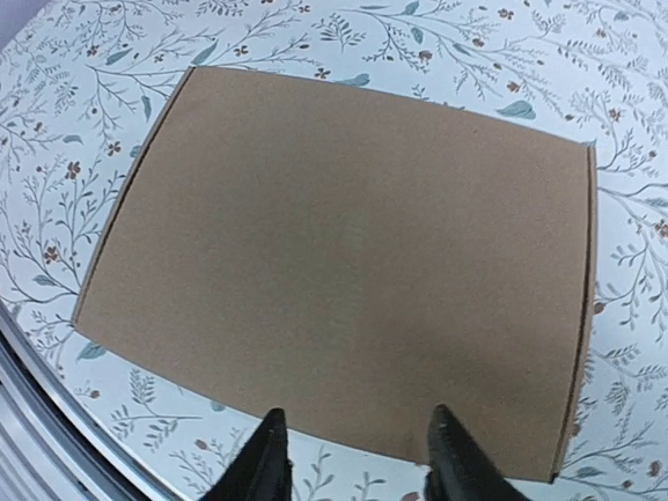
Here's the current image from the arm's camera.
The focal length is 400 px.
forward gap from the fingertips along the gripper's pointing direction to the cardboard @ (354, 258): 9.4 centimeters
